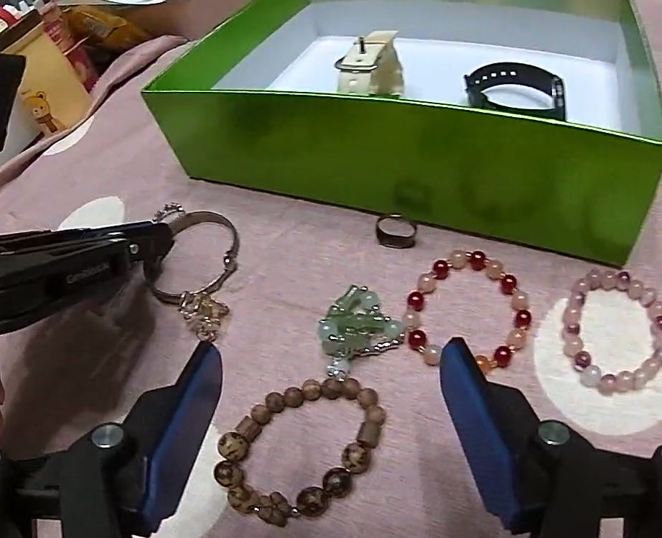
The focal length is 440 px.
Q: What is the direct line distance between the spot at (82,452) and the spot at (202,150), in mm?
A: Roughly 218 millimetres.
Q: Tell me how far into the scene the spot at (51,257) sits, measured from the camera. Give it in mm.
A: Roughly 141 millimetres.
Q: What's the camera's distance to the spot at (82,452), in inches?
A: Roughly 2.7 inches.
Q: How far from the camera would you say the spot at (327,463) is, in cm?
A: Roughly 16.1 centimetres.
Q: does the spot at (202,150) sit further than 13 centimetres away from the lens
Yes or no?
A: Yes.
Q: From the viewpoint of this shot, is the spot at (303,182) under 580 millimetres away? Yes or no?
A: Yes.
